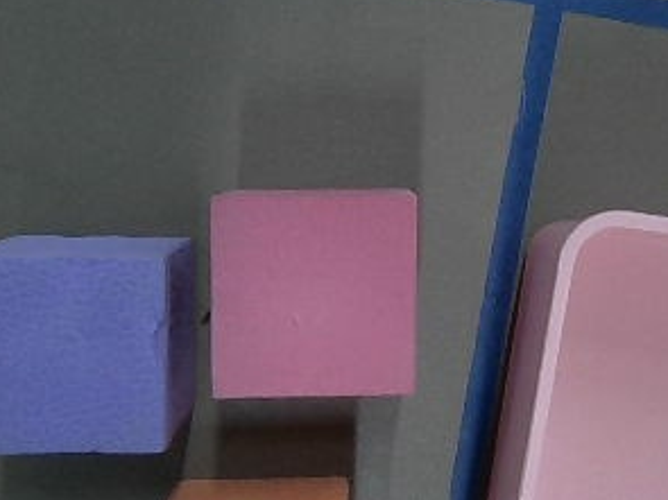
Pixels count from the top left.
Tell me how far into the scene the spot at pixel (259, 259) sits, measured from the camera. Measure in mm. Its depth is about 306 millimeters.
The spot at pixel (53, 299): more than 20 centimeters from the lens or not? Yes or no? yes
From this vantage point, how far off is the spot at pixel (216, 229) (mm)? That's 306 millimeters.
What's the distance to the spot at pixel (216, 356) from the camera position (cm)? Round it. The depth is 31 centimeters.
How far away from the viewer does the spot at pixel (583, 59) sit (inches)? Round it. I'd estimate 14 inches.
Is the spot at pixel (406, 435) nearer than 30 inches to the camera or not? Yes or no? yes
